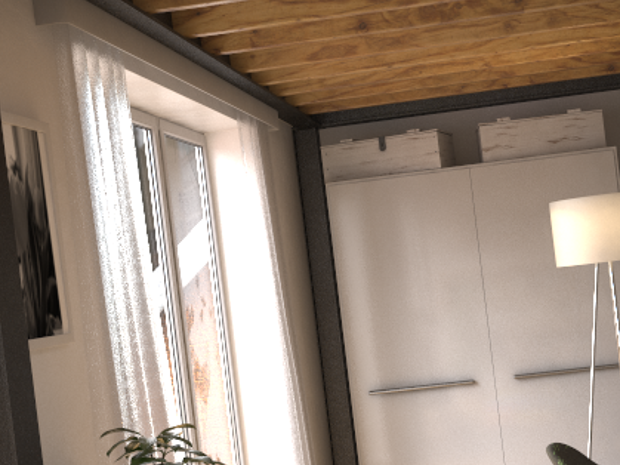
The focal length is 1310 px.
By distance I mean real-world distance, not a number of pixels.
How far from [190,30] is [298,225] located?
2.73 meters

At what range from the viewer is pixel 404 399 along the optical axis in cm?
675

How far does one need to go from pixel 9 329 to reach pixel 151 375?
1287 millimetres

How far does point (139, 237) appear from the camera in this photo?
4.06 m

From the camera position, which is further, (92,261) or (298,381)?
(298,381)

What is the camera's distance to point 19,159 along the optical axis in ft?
10.7

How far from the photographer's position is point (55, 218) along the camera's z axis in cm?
345

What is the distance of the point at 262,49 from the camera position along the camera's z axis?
211 inches

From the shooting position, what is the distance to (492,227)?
6693mm

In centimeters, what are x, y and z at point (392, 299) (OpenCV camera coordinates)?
(43, 35, 677)

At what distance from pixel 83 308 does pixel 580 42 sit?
283cm

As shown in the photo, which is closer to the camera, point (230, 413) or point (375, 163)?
point (230, 413)

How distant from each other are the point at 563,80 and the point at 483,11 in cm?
210

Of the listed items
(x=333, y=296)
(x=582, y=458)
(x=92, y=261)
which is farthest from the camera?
(x=333, y=296)

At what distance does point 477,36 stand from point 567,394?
2227 mm

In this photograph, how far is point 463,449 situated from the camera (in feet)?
22.0

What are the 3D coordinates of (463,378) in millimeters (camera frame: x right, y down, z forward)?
(794, 752, 6704)

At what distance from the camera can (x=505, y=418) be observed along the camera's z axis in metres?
6.66

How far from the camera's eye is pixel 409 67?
6.05 metres

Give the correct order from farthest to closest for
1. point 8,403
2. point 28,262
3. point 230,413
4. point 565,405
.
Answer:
point 565,405 > point 230,413 > point 28,262 > point 8,403

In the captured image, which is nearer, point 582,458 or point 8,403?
point 8,403

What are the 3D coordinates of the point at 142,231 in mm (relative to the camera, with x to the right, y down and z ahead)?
(-510, -1, 4070)

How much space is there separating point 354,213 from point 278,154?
0.50 m
